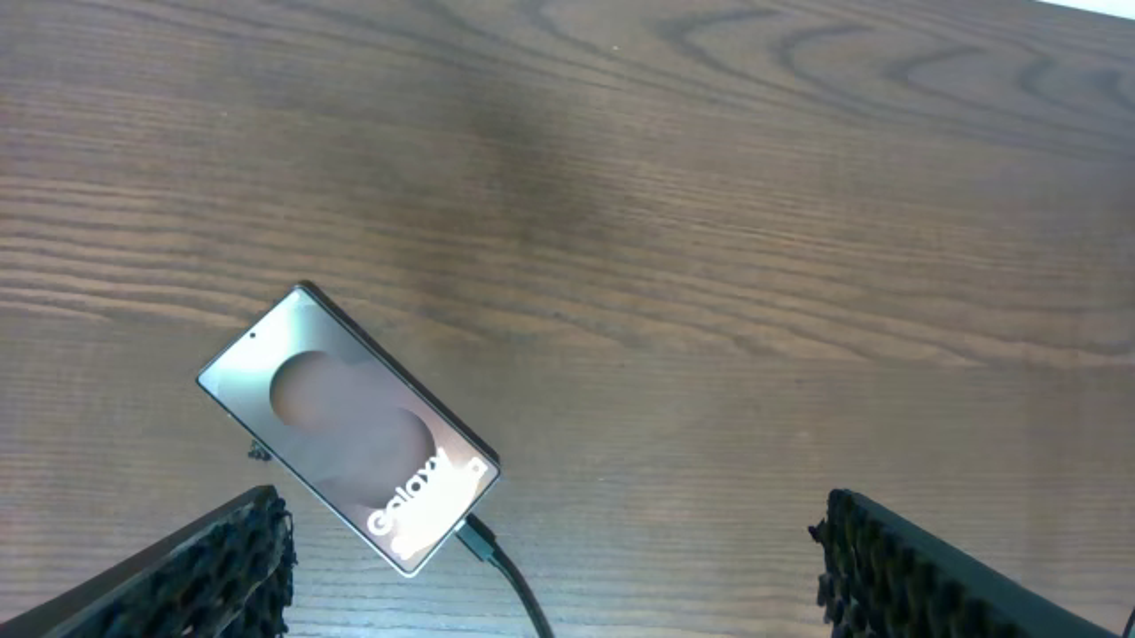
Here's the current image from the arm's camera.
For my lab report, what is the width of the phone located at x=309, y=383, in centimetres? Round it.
Probably around 8 cm.

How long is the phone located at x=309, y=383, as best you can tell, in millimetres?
Somewhere around 164 mm.

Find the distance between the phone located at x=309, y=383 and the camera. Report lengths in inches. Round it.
The camera is 13 in from the phone located at x=309, y=383.

